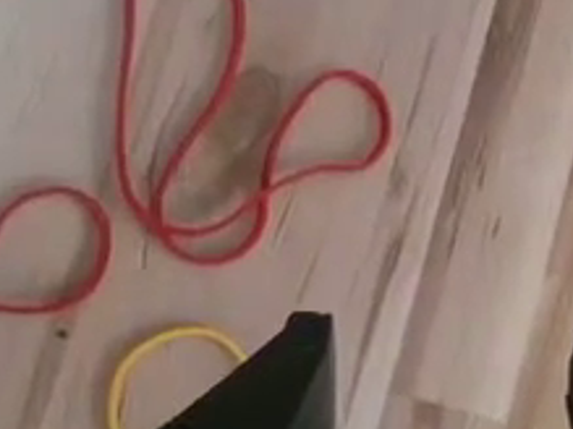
In the real scene, the point at (22, 315) and the point at (113, 346) are separated by 22 mm, point to point.
From the lens, the point at (202, 372) is about 221 mm away.
The camera sees the point at (90, 236) at a depth of 211 mm.
The point at (56, 302) sits 208 mm from the camera.
The segment joining the point at (90, 236) and the point at (202, 372) has a length of 44 mm.
